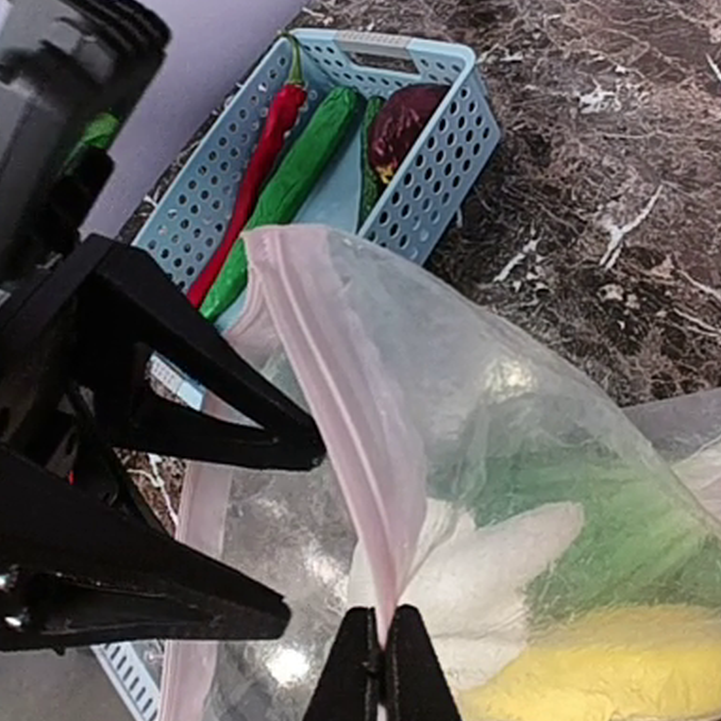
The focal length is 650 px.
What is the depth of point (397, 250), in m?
0.421
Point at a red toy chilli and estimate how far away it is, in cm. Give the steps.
Pixel: (287, 106)
Endpoints: (216, 279), (299, 58)
Apparent size = √((299 − 216)² + (279 − 58)²) = 236 px
True size ≈ 20.3 cm
Distance from the camera = focal length × true size ÷ apparent size = 650 × 20.3 ÷ 236 = 55.9 cm
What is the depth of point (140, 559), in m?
0.116
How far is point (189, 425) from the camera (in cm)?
18.5
